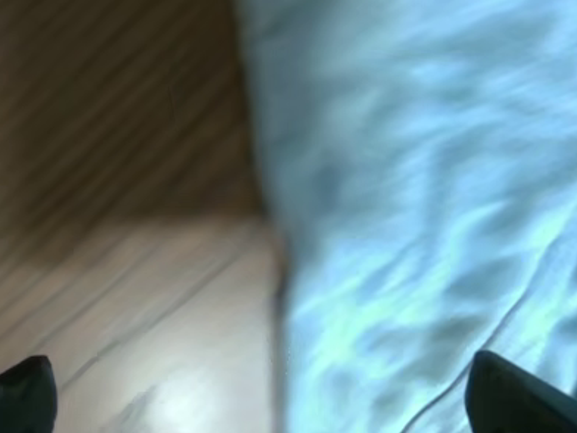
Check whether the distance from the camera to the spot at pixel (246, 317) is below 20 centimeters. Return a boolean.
True

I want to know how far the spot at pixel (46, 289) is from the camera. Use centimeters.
13.3 centimeters.

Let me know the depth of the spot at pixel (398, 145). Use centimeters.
14.5 centimeters.

